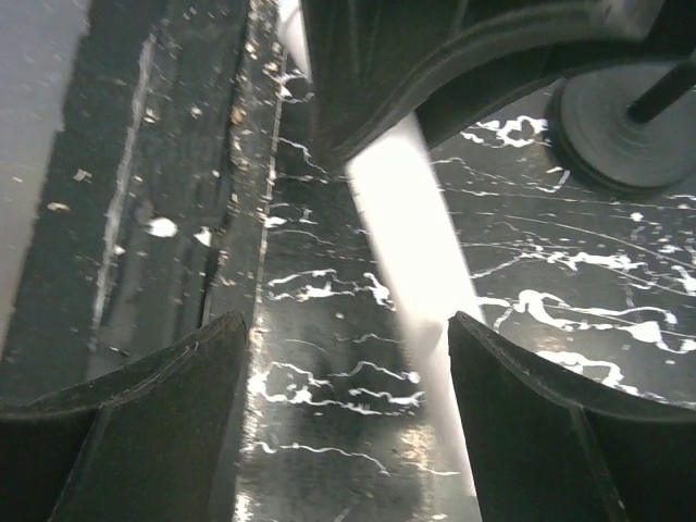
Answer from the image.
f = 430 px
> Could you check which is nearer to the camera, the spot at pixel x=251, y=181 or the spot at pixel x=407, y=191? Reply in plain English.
It's the spot at pixel x=407, y=191.
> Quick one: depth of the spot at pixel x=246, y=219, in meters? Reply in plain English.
About 0.291 meters.
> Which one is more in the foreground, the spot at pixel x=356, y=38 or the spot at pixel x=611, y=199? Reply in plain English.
The spot at pixel x=356, y=38, by the look of it.
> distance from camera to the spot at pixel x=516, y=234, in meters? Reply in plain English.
Close to 0.289 meters.
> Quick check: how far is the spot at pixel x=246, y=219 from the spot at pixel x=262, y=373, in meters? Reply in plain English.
Just about 0.103 meters.
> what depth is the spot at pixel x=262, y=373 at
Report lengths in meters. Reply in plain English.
It's about 0.263 meters away.
